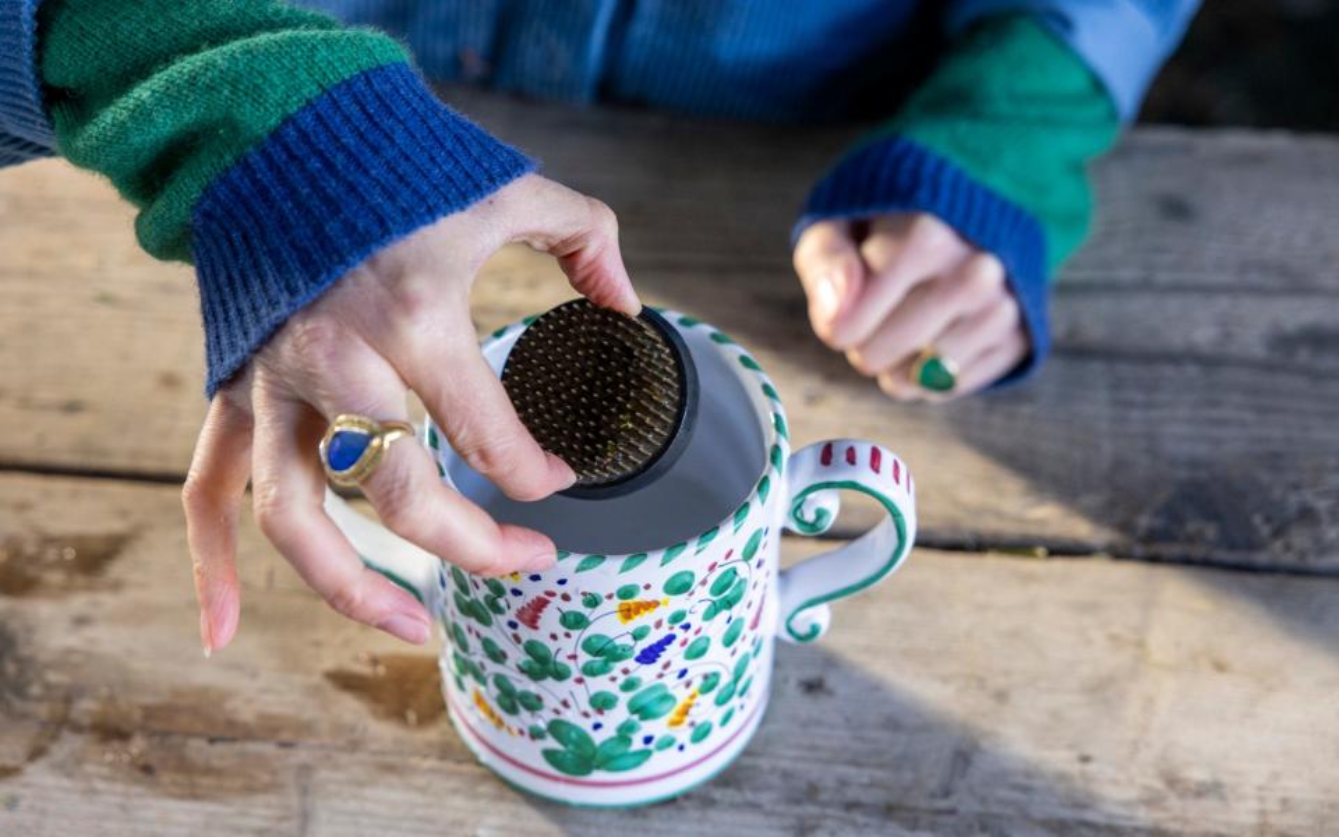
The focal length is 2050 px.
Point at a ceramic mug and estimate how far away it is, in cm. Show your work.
Pixel: (649, 596)
Opposite edges: (456, 726), (875, 445)
Size in the image = √((875 - 456)² + (726 - 445)²) = 505 px
Physical size ≈ 12.8 cm
Distance = focal length × physical size / size in the image = 2050 × 12.8 / 505 = 52.0 cm
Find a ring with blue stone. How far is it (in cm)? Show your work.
Pixel: (357, 447)
Opposite edges: (324, 468), (407, 421)
Size in the image = √((407 - 324)² + (468 - 421)²) = 95 px
Physical size ≈ 2.1 cm
Distance = focal length × physical size / size in the image = 2050 × 2.1 / 95 = 45.3 cm
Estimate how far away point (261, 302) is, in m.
0.476
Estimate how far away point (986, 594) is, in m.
0.601
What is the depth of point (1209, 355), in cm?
66.4
